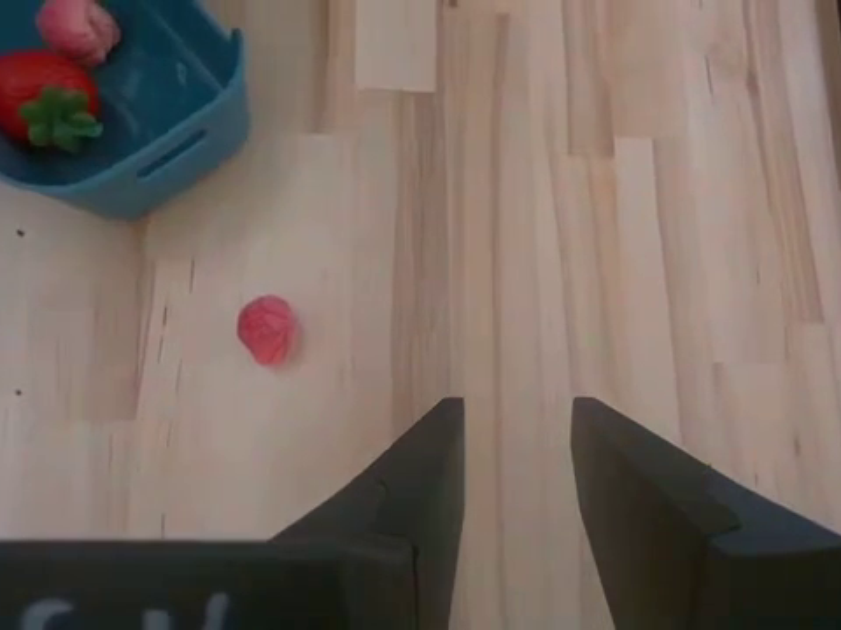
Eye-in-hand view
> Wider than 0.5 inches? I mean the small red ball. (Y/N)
Y
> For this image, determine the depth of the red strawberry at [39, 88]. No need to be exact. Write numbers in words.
nine inches
